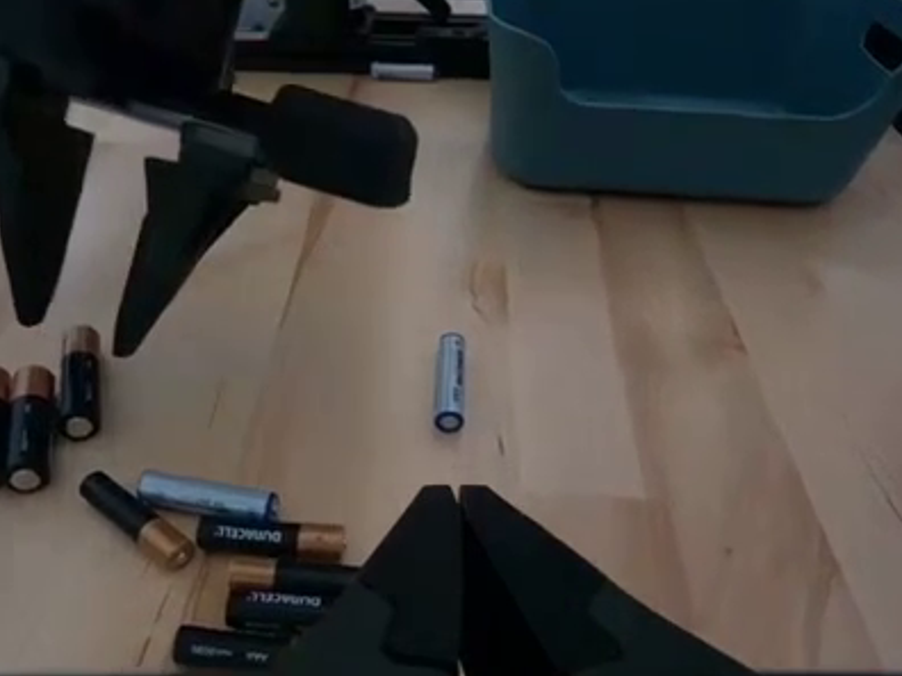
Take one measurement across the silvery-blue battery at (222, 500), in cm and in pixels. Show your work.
Real size ≈ 4.4 cm
Endpoints: (137, 486), (278, 510)
Size in the image = √((278 − 137)² + (510 − 486)²) = 143 px
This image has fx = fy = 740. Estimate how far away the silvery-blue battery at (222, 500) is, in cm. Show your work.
Depth = focal length × real size ÷ size in the image = 740 × 4.4 ÷ 143 = 22.8 cm
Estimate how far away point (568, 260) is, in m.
0.334
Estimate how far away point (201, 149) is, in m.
0.215
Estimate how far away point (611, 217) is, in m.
0.361
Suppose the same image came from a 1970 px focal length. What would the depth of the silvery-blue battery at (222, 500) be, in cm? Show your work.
Depth = focal length × real size ÷ size in the image = 1970 × 4.4 ÷ 143 = 60.6 cm
